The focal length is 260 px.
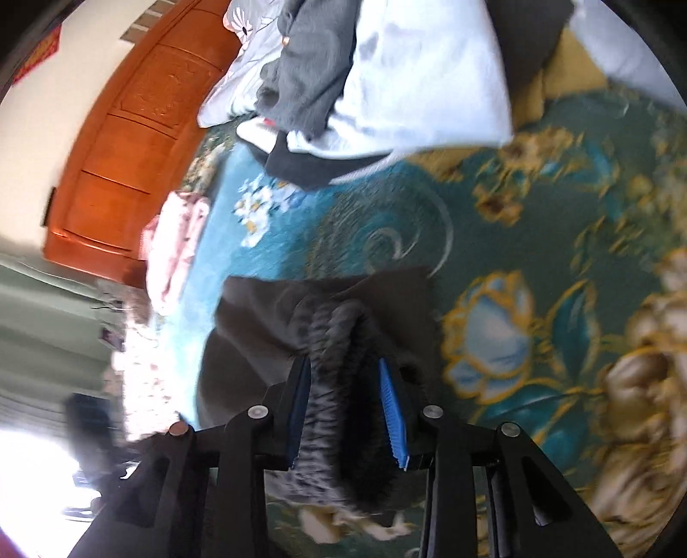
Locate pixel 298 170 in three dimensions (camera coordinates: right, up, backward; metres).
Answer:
(-0.041, 0.116, -0.223)

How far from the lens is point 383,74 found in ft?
0.399

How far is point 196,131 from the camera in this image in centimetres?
85.7

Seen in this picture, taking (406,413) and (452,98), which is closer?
(406,413)

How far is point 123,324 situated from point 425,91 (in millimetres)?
1127

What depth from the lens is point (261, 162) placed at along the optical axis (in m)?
0.310

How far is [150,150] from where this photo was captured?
758mm

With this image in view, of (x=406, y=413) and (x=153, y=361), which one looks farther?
(x=153, y=361)

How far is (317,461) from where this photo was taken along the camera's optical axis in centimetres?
11.3

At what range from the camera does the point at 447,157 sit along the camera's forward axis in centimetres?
19.4

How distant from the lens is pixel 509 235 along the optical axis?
15.4cm

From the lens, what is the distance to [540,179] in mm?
140

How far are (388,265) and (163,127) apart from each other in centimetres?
117.4

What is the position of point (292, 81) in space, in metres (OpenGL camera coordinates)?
(-0.046, 0.193, -0.178)

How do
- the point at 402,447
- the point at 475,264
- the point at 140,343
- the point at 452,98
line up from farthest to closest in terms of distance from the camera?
the point at 140,343 → the point at 475,264 → the point at 452,98 → the point at 402,447

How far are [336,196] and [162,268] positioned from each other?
1.646 feet

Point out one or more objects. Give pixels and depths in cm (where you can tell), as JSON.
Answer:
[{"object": "orange-brown wooden headboard", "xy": [128, 142]}, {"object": "elastic waistband", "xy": [335, 343], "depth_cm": 14.3}]

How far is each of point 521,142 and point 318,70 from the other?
0.575 ft
